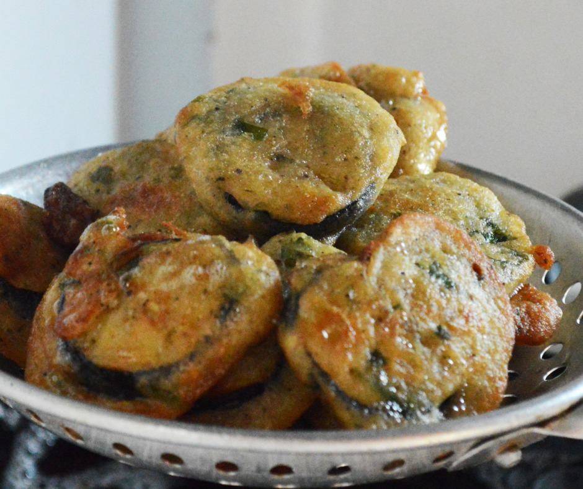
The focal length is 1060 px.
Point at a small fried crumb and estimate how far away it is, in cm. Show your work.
Pixel: (534, 316)
Opposite edges: (530, 285), (538, 344)
Size in pixels = √((538 - 530)² + (344 - 285)²) = 60 px
True size ≈ 1.7 cm
Depth = focal length · true size / size in pixels = 1060 · 1.7 / 60 = 30.0 cm
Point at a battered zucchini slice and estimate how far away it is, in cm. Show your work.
Pixel: (150, 317)
Opposite edges: (29, 354), (278, 280)
Size in pixels = √((278 - 29)² + (354 - 280)²) = 260 px
True size ≈ 6.1 cm
Depth = focal length · true size / size in pixels = 1060 · 6.1 / 260 = 24.9 cm
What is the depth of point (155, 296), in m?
0.247
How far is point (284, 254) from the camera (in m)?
0.266
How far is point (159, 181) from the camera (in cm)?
30.4
